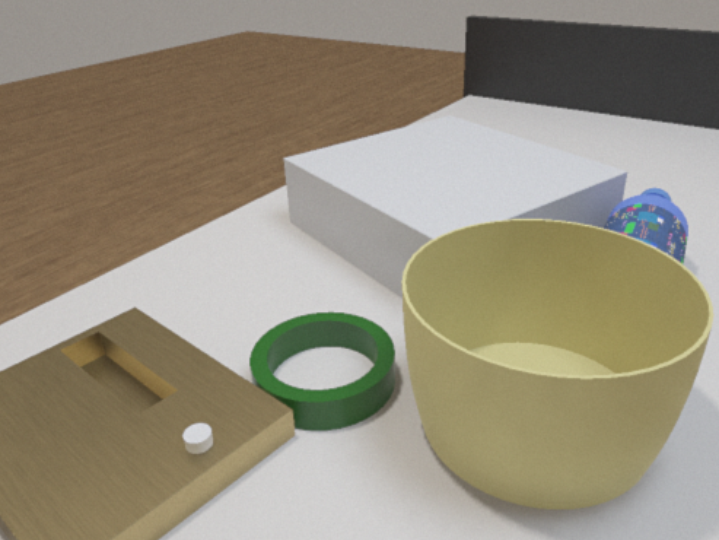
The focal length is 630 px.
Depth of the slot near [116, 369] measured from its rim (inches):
0.8 inches
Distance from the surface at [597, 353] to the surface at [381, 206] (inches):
8.0 inches
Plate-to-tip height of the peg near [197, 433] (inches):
0.3 inches
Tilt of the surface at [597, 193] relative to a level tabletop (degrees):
89°
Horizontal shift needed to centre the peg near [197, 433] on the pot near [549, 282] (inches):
8.1 inches
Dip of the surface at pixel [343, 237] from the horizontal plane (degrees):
90°
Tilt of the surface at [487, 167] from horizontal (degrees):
0°
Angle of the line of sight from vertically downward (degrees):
60°
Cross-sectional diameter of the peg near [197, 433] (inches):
0.6 inches
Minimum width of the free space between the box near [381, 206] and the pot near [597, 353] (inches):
1.3 inches
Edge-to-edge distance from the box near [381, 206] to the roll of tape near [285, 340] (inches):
2.3 inches
